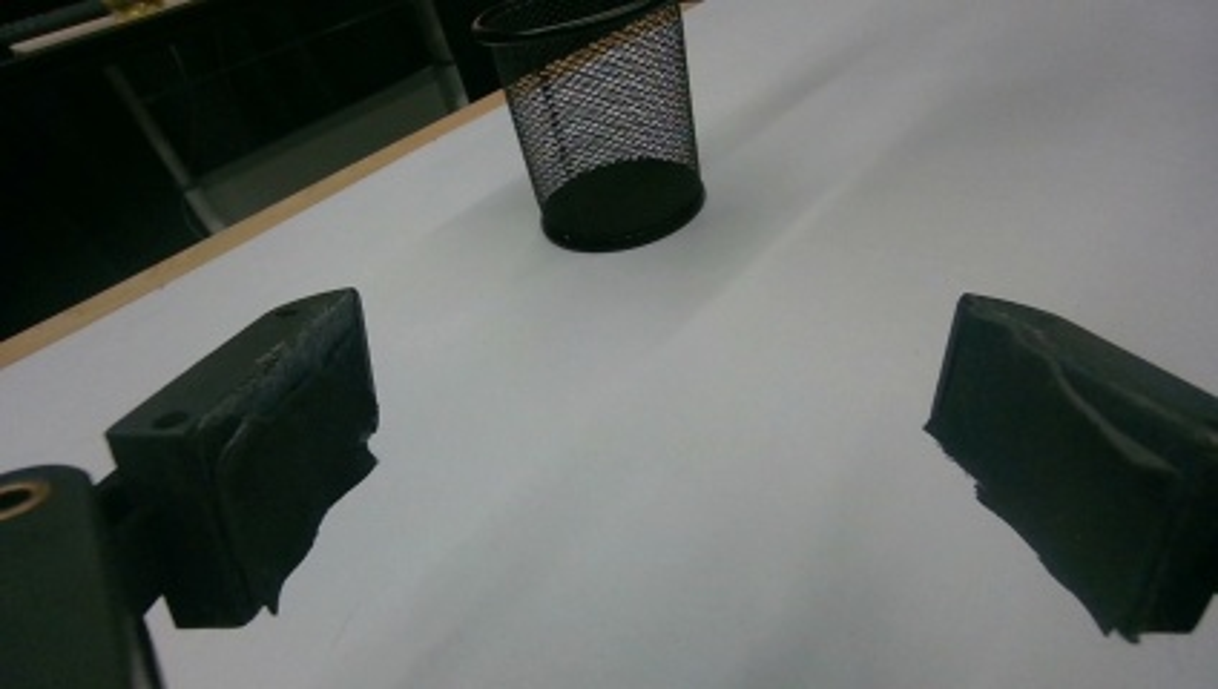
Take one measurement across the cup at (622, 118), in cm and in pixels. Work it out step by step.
Actual size ≈ 7.6 cm
Opposite edges: (516, 131), (690, 110)
Apparent size = √((690 - 516)² + (131 - 110)²) = 175 px
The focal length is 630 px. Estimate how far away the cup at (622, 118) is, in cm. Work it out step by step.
Distance = focal length × actual size / apparent size = 630 × 7.6 / 175 = 27.4 cm
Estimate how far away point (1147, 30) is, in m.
0.36
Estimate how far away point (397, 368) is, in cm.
25.4
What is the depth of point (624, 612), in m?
0.16
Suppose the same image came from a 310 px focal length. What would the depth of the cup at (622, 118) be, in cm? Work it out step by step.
Distance = focal length × actual size / apparent size = 310 × 7.6 / 175 = 13.5 cm
